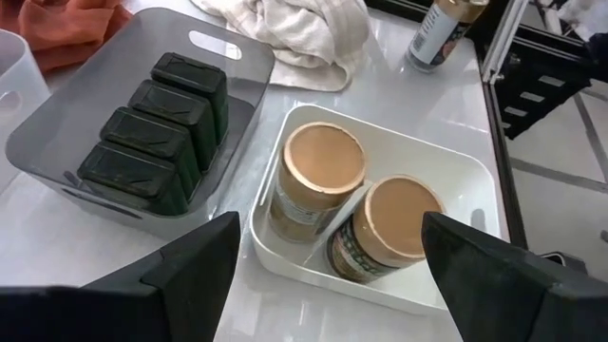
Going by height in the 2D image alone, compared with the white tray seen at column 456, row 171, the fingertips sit lower.
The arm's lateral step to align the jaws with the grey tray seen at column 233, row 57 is 3.5 inches to the left.
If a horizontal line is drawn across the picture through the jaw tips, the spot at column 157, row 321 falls below it.
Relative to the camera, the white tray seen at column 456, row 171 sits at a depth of 11.7 inches.
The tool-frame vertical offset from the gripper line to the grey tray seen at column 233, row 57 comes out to 2.4 inches up.
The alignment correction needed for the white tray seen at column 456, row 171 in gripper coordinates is 5.3 inches to the right and 1.7 inches down.
